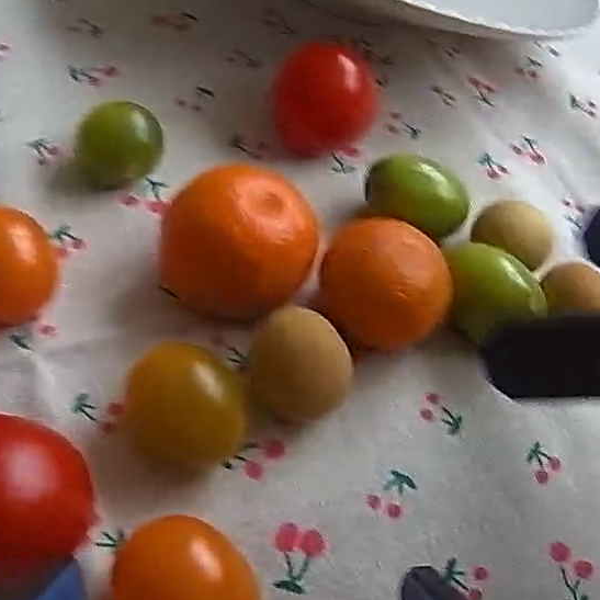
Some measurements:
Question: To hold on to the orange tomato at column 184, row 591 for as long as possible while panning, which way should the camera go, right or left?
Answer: left

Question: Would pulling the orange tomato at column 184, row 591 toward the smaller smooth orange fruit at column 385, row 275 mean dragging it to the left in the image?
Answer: no

